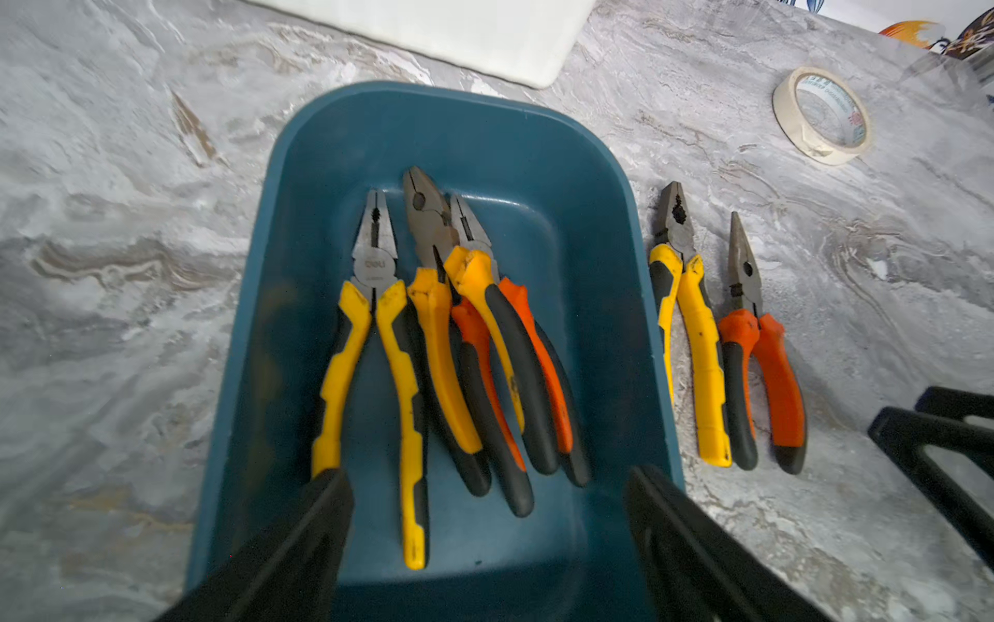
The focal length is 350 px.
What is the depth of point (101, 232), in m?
0.17
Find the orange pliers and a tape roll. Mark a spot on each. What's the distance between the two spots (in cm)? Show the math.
Orange pliers: at (750, 331), depth ≈ 21.9 cm
Tape roll: at (836, 111), depth ≈ 34.7 cm
Difference across the image ≈ 26.7 cm
Depth difference = 34.7 - 21.9 = 12.8 cm
Straight-line distance = √(difference across the image² + depth difference²) = √(26.7² + 12.8²) = 29.6 cm
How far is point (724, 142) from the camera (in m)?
0.30
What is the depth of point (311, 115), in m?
0.15
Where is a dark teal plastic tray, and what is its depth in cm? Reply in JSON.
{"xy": [550, 564], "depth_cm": 16.9}
